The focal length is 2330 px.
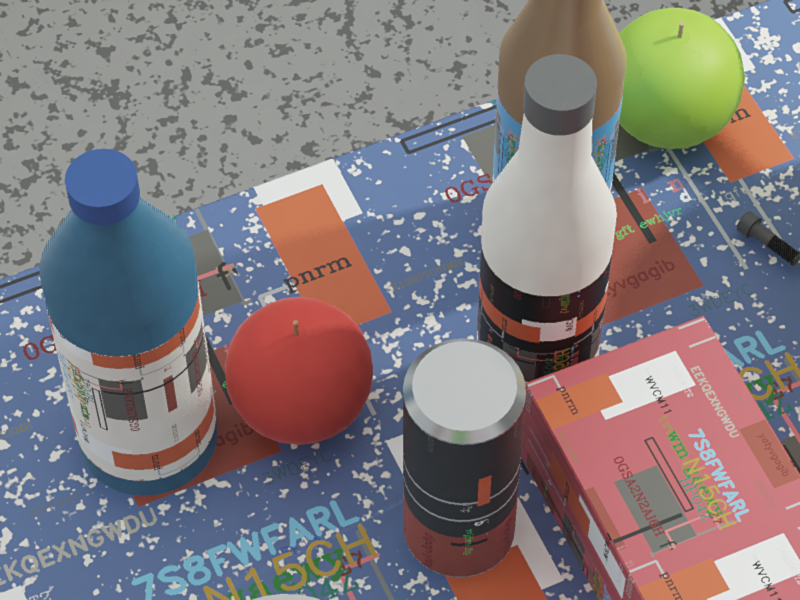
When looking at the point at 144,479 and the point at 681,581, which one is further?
the point at 144,479

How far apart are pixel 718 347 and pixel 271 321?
21.1cm

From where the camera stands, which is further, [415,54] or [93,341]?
[415,54]

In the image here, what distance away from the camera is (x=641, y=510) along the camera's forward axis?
104.5 centimetres

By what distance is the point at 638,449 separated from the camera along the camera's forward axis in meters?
1.063

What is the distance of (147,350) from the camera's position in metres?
1.019

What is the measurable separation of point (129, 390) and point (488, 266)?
0.171m

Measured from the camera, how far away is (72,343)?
102.2cm

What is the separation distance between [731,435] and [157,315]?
270mm

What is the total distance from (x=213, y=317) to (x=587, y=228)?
24.0cm

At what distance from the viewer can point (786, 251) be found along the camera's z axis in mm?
1191

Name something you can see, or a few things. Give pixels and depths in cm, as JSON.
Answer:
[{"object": "can", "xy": [461, 455], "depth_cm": 99.8}]

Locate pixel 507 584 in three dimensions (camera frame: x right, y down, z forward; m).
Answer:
(0.051, 0.134, 1.097)

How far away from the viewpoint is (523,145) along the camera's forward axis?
3.269 ft

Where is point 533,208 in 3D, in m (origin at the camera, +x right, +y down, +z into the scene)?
(0.058, -0.040, 1.013)

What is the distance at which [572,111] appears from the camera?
0.962 meters

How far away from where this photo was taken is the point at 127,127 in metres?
2.047
